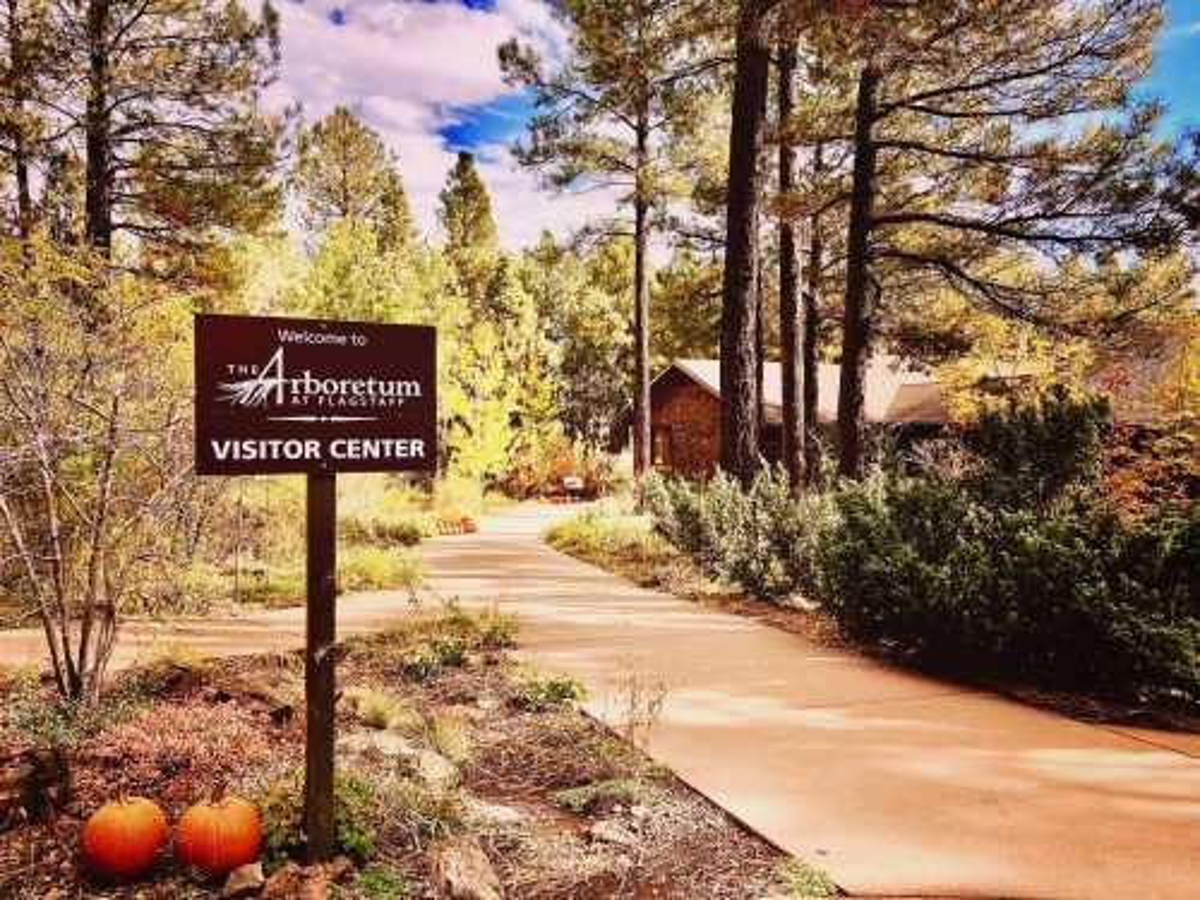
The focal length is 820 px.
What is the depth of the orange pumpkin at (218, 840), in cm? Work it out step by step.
Opposite edges: (174, 835), (263, 835)
Actual size ≈ 29.6 cm
Apparent size = 263 − 174 = 89 px
Distance = focal length × actual size ÷ apparent size = 820 × 29.6 ÷ 89 = 272.7 cm
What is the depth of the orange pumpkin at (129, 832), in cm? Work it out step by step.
Opposite edges: (79, 838), (168, 838)
Actual size ≈ 29.2 cm
Apparent size = 168 − 79 = 89 px
Distance = focal length × actual size ÷ apparent size = 820 × 29.2 ÷ 89 = 269.0 cm
